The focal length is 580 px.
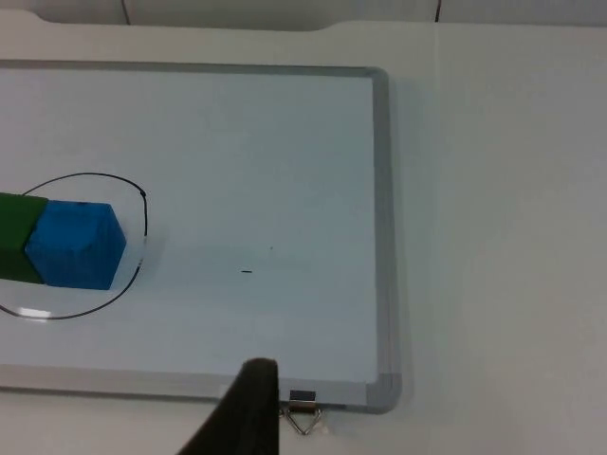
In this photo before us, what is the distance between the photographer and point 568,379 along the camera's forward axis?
40.6 centimetres

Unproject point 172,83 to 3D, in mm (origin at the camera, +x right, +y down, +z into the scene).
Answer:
(-140, -173, 625)

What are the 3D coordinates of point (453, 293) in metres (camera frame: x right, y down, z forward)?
(0.119, 0.039, 0.454)

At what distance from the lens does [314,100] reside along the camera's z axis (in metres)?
0.60

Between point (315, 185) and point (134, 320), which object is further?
point (315, 185)

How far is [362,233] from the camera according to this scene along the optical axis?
0.49 m

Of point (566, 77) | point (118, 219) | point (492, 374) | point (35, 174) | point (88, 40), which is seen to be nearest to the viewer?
point (492, 374)

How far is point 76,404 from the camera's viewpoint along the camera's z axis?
1.321 feet

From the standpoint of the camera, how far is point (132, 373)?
1.344 feet

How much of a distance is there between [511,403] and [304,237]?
0.20 m

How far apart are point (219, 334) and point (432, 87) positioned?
366 mm

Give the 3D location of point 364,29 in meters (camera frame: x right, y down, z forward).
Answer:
(0.075, -0.258, 0.700)

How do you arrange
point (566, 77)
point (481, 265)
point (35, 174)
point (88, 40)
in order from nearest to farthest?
point (481, 265), point (35, 174), point (566, 77), point (88, 40)

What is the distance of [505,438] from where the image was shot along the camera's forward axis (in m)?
0.38

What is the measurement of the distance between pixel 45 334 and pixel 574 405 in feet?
1.24

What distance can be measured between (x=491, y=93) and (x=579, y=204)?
16.7cm

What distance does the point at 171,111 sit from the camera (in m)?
0.60

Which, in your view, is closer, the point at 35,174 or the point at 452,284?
the point at 452,284

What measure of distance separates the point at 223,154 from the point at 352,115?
0.452ft

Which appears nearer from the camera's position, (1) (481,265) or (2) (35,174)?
(1) (481,265)

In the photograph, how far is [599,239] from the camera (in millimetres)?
486

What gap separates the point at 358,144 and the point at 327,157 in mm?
35

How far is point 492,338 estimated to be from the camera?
0.43m
